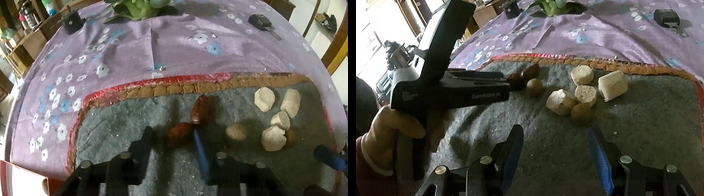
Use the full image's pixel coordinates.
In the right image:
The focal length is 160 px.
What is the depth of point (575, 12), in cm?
38.0
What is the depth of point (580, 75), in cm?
19.6
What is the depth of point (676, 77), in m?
0.150
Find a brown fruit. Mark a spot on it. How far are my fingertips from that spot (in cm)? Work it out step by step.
Where the fingertips would meet: at (554, 132), depth: about 12.9 cm
Brown fruit: at (581, 111), depth: about 15.8 cm
Forward = object depth - fingertip depth = 15.8 - 12.9 = 2.9 cm
Right of the fingertips: about 2.8 cm
Down from the fingertips: about -1.3 cm
Distance = sqrt(forward^2 + right^2 + down^2) = sqrt(2.9^2 + 2.8^2 + (-1.3)^2) = 4.2 cm
